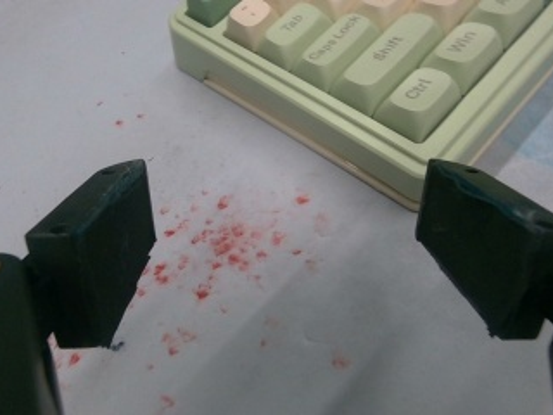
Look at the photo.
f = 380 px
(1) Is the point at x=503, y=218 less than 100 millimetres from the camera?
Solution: yes
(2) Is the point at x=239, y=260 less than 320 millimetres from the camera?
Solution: yes
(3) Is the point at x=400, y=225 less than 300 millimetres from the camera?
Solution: yes
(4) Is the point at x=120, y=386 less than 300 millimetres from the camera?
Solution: yes
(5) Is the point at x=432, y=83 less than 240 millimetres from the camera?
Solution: yes
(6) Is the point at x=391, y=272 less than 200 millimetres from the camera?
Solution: yes
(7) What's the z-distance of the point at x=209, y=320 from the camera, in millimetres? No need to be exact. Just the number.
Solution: 129
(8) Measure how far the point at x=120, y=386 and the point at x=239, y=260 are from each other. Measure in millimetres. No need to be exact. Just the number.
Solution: 58
